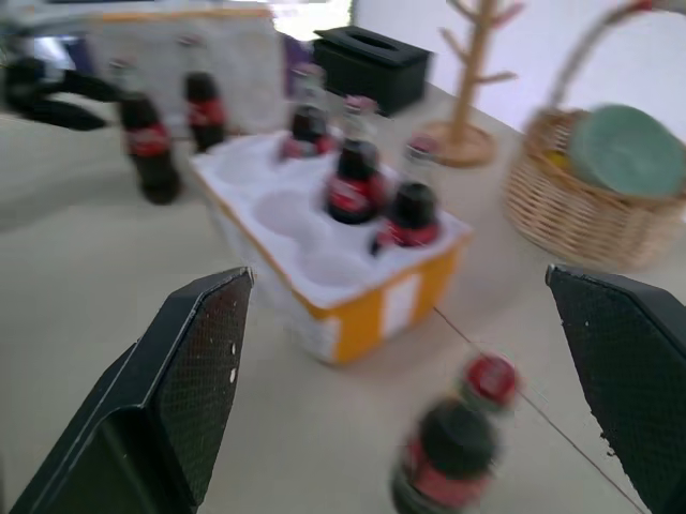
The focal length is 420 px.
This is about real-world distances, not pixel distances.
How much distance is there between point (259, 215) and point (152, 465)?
327mm

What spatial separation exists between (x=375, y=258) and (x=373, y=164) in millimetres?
88

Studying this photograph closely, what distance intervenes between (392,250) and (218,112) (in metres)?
0.32

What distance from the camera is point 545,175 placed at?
0.47m

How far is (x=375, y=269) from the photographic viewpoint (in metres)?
0.33

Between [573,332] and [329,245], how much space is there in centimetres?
27.4

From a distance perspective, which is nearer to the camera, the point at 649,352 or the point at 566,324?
the point at 649,352

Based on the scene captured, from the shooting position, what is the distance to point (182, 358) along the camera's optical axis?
0.213ft

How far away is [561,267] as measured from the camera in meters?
0.10

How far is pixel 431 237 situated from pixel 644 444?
282 millimetres

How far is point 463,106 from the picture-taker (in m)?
0.59

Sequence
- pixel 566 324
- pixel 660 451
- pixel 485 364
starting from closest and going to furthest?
pixel 660 451 < pixel 566 324 < pixel 485 364

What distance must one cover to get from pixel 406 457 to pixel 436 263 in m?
0.16

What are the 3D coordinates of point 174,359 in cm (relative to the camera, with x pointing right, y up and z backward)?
(-2.5, -1.5, -6.3)

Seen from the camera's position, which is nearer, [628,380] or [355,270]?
[628,380]

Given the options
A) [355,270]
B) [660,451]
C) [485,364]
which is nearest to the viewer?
[660,451]

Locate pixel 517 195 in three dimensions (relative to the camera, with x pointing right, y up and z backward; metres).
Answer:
(0.220, 0.075, -0.518)

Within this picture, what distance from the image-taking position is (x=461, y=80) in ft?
1.90

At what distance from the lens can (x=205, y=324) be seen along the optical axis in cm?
7.3

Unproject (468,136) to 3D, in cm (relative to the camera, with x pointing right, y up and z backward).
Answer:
(21.7, 20.0, -70.0)

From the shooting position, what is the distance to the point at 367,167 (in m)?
0.37

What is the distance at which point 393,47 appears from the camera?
2.586ft

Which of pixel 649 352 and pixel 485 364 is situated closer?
pixel 649 352
